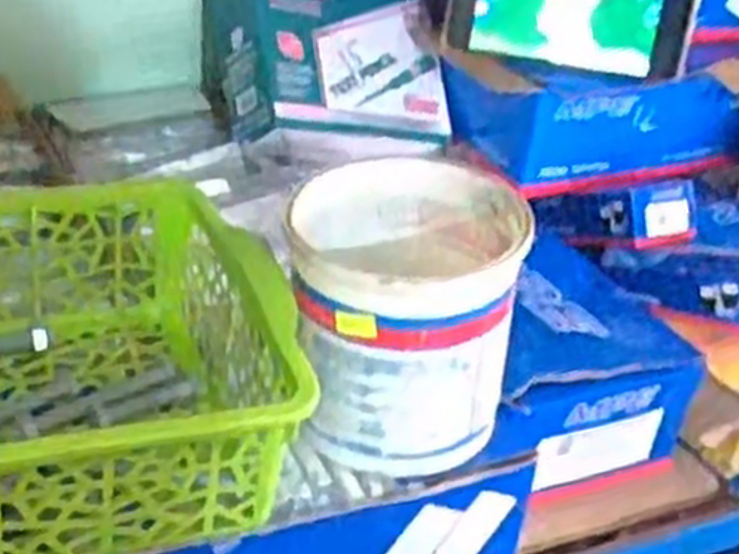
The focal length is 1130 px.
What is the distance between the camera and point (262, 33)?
0.819m

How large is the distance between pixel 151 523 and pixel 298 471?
10.3cm

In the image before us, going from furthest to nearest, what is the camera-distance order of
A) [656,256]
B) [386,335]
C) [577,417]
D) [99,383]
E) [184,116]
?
[184,116], [656,256], [577,417], [99,383], [386,335]

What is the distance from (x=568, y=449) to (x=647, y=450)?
0.068 metres

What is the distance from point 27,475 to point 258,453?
101 millimetres

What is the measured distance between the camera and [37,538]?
475mm

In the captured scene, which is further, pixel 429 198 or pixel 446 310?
pixel 429 198

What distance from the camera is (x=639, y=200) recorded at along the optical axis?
0.810 m

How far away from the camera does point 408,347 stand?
1.757 feet

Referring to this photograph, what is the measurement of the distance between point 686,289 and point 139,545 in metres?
0.446

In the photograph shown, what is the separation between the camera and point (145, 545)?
508mm

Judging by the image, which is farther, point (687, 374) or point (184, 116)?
point (184, 116)

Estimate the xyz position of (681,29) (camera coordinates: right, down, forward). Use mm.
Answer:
(218, -175, 835)

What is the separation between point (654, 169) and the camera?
88.9cm

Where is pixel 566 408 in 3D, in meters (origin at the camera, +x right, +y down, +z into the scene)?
(0.110, 0.075, 0.655)

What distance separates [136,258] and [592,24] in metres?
0.382

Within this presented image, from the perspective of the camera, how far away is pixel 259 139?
2.634 feet

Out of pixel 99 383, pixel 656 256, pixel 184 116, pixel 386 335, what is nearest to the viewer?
pixel 386 335

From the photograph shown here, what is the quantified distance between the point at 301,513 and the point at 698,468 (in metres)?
0.316

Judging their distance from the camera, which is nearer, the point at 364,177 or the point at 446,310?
the point at 446,310

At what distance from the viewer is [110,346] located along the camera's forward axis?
2.093 feet

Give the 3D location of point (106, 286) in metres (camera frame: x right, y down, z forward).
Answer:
(-0.154, 0.006, 0.652)

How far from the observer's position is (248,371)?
1.846 ft
